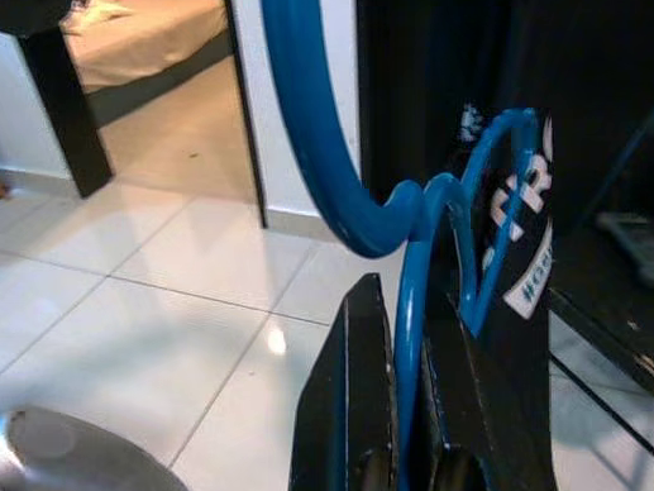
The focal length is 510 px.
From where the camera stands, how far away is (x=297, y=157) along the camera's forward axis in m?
0.06

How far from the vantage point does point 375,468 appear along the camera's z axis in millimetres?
64

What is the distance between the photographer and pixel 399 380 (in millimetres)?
77

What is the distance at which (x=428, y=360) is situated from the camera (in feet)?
0.26

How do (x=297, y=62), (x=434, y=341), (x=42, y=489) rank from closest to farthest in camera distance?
1. (x=297, y=62)
2. (x=434, y=341)
3. (x=42, y=489)

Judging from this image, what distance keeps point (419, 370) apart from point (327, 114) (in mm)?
41

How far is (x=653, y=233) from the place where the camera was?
910 mm

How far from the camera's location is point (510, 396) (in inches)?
3.00

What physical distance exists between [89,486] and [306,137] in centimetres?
39.0

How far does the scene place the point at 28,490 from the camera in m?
0.34

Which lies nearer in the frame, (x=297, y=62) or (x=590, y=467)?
(x=297, y=62)

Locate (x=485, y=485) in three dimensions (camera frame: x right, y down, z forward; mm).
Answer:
(19, 29, 63)

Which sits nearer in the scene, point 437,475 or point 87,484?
point 437,475

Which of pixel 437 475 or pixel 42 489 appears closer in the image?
pixel 437 475

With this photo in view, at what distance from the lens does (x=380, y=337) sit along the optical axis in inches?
3.20

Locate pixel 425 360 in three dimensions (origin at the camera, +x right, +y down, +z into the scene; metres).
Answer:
(0.015, 0.017, 0.078)

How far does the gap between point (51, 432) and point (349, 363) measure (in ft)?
1.23

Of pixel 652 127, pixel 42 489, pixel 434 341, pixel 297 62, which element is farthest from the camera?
pixel 652 127

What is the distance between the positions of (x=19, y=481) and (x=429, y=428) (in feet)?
1.18

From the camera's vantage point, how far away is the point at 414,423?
0.07 metres

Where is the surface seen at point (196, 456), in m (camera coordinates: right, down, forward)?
(-0.242, 0.388, 0.969)

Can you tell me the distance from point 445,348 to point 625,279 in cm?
92.4
